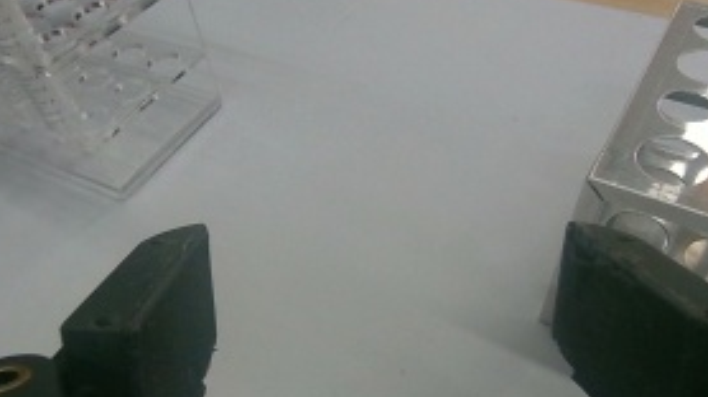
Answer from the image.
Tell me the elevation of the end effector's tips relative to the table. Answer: 8.5cm
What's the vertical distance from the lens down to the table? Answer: 18.0cm
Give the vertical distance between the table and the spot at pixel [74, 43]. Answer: 7.2cm
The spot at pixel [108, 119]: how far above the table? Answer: 3.1cm
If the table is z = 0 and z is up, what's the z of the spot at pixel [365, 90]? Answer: 0.0cm
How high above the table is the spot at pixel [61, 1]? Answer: 6.9cm
